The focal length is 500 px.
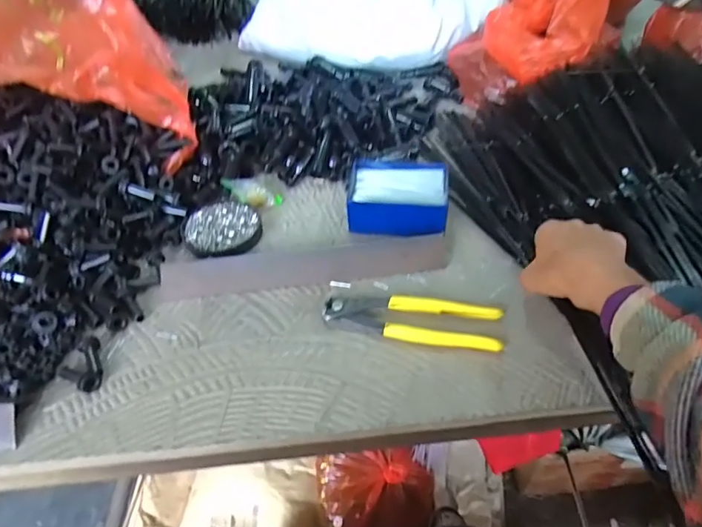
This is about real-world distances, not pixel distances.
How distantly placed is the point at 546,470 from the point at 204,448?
830mm

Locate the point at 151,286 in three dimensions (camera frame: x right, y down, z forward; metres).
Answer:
(-0.199, 0.024, 0.518)

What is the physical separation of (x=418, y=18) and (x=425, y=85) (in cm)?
10.0

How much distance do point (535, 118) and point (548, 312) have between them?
0.915ft

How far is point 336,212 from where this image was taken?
0.593m

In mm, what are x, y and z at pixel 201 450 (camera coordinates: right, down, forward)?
(-114, 145, 395)

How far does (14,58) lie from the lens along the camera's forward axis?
592 mm

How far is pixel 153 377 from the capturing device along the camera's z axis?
0.446 m

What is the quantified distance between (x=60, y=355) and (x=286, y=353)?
7.80 inches

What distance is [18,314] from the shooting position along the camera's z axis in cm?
47.2

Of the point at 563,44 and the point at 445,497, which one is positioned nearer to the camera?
the point at 563,44

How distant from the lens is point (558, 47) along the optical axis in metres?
0.641

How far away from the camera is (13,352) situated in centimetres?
44.5

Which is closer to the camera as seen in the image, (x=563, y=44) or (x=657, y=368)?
(x=657, y=368)

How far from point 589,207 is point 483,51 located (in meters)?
0.330

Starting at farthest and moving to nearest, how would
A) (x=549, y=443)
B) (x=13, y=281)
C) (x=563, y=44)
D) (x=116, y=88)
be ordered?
(x=549, y=443) → (x=563, y=44) → (x=116, y=88) → (x=13, y=281)

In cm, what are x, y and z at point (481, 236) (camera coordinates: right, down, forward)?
(14.3, -3.0, 53.4)

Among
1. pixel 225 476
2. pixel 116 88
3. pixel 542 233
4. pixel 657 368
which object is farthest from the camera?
pixel 225 476

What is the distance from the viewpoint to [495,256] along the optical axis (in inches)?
20.23

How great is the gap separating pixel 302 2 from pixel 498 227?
0.538 m

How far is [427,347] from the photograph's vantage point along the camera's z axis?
44.4cm

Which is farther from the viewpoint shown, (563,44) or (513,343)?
(563,44)

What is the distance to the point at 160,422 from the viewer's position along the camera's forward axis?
407 millimetres
